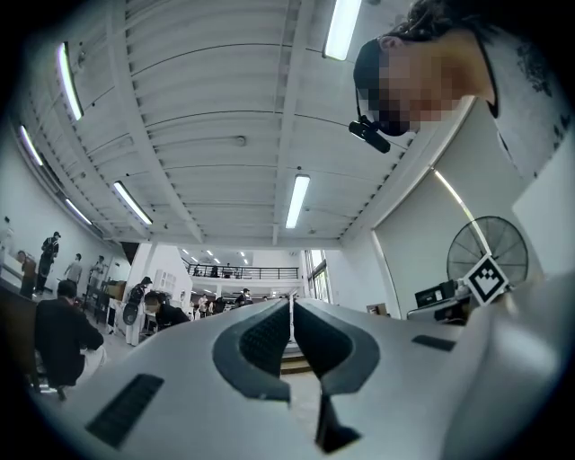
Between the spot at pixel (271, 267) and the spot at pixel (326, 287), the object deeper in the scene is the spot at pixel (271, 267).
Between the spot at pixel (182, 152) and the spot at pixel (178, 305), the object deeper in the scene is the spot at pixel (178, 305).
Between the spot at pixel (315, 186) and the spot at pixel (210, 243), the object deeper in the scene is the spot at pixel (210, 243).
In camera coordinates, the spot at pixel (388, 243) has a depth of 8 ft.
